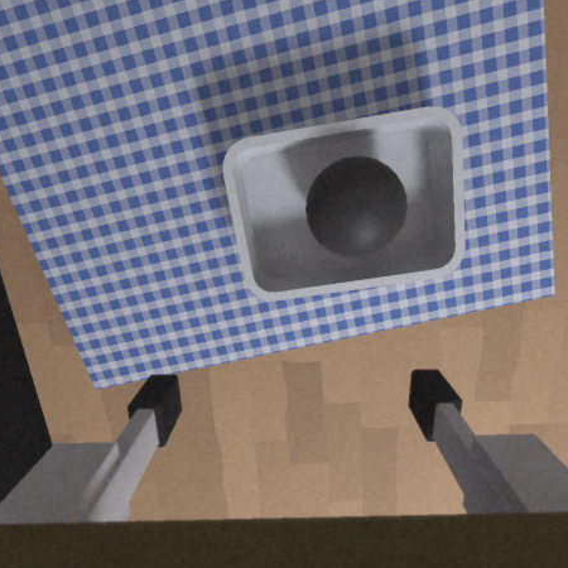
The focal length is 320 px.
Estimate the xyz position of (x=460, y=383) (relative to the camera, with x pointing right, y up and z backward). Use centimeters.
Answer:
(15.4, -8.6, -27.7)

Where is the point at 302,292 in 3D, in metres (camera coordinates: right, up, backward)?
(0.013, -0.005, -0.218)

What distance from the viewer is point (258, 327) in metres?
0.27

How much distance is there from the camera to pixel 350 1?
19.9cm

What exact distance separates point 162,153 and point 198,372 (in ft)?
0.60

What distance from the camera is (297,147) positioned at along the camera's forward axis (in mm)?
221

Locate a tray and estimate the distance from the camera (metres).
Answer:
(292,176), 0.230 metres

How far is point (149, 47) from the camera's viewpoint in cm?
21.3

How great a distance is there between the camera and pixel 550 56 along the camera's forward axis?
0.20 metres

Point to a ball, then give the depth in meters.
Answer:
[356,206], 0.173 meters

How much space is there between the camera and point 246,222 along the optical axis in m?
0.22

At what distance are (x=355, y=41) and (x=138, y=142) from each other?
16.7 cm

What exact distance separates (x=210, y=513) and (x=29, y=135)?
1.210ft

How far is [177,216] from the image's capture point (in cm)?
24.6

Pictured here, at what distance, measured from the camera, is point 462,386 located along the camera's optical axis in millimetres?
277

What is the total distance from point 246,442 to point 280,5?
13.70 inches
